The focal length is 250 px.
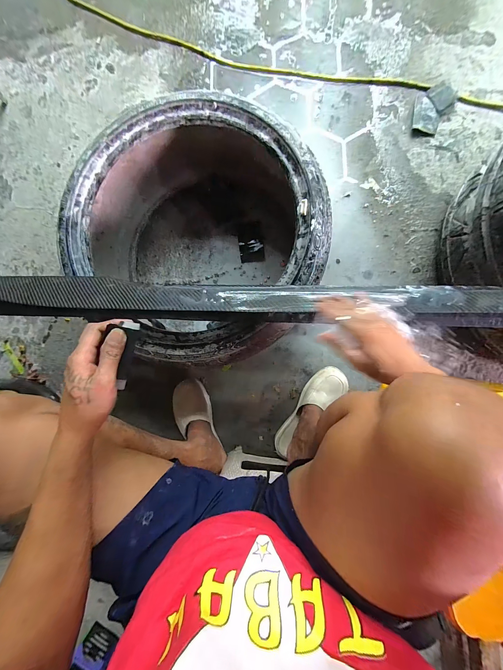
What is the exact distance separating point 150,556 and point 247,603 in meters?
0.193

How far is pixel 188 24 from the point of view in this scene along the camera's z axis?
31.20 inches

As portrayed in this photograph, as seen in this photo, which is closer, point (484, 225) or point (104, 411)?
point (104, 411)

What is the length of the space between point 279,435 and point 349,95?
1.003 metres

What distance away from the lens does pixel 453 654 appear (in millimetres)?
618

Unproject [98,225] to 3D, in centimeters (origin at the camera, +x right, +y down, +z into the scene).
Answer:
(-40.6, -29.0, 65.3)

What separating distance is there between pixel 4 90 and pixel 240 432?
137.6 centimetres

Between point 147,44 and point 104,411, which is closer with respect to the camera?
point 104,411

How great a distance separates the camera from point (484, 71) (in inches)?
27.61

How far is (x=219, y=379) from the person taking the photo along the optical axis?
720 millimetres

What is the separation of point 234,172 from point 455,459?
753 mm

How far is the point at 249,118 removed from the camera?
50.4 cm

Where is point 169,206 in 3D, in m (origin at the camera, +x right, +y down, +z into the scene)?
(-0.244, -0.386, 0.736)

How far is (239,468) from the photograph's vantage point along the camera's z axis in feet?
1.883

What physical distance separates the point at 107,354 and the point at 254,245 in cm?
55.2

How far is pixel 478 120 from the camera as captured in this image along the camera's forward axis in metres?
0.692

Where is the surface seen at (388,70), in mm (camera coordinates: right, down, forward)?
(407, -784, 727)

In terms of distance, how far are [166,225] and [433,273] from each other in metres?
0.780

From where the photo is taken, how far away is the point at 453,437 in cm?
14.8

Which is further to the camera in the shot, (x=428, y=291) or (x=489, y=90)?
(x=489, y=90)

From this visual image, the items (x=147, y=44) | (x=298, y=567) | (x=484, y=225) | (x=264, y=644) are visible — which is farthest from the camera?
(x=147, y=44)

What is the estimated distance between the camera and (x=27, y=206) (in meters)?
0.819

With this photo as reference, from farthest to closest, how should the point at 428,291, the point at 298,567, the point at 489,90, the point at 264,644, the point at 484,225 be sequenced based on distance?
the point at 489,90 → the point at 484,225 → the point at 428,291 → the point at 298,567 → the point at 264,644
